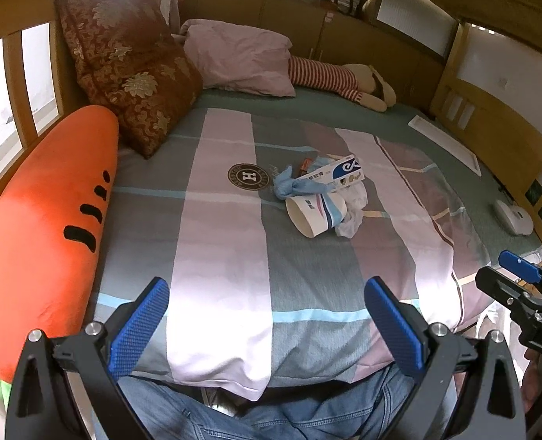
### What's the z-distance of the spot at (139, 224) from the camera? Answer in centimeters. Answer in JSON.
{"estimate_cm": 33.4}

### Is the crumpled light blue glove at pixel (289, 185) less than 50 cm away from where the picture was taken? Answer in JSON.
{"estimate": true}

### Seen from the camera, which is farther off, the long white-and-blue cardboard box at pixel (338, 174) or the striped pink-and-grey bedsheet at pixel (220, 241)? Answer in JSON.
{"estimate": "long white-and-blue cardboard box"}

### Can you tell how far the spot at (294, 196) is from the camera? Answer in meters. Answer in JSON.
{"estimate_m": 0.404}

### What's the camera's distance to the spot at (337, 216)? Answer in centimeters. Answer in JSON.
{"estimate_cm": 38.4}

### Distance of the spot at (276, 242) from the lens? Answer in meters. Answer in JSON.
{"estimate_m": 0.367}

